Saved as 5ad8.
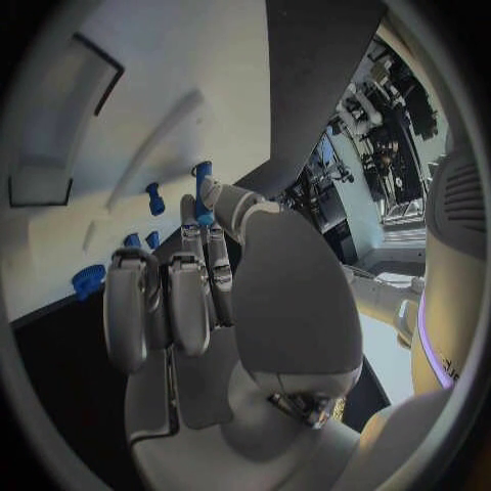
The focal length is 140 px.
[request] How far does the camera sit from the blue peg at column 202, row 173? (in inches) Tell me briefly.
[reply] It's 4.8 in away.
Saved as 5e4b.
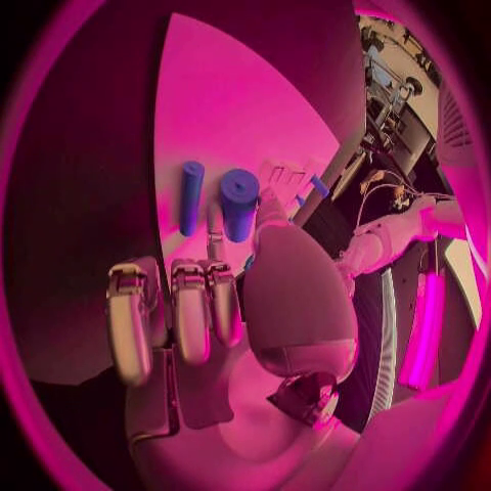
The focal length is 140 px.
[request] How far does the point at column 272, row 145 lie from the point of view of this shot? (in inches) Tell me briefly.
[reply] Looks like 5.1 in.
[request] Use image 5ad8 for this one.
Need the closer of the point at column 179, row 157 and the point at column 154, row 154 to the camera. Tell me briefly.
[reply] I'd say the point at column 154, row 154.
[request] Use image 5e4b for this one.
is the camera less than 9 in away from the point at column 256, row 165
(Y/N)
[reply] Y
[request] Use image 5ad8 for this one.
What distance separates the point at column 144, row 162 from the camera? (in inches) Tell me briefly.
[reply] I'd estimate 3.1 in.
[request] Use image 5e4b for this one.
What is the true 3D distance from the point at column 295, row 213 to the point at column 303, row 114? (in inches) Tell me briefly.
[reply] It's about 10.5 in.
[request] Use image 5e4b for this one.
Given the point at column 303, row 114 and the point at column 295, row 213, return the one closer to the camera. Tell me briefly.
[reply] The point at column 303, row 114, by the look of it.
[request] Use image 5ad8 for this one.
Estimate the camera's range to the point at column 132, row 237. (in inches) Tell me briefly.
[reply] Roughly 5.5 in from the viewpoint.
